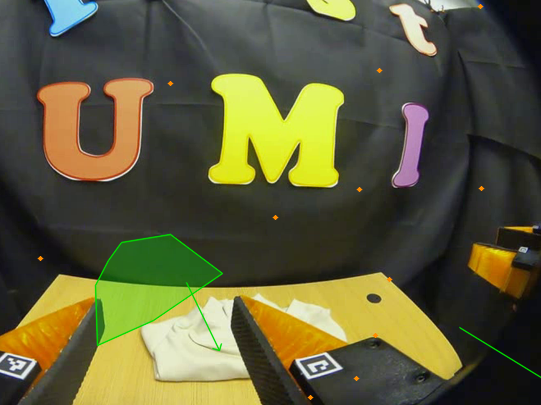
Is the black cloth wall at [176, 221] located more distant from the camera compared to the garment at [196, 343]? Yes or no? yes
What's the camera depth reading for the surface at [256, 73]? roughly 423 mm
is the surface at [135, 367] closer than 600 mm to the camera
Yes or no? yes
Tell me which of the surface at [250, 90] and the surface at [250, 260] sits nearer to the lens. the surface at [250, 90]
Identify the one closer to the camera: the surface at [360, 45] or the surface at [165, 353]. the surface at [165, 353]
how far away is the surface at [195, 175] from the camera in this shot roughly 474 mm
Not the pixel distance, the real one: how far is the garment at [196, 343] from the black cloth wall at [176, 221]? roughly 282 mm
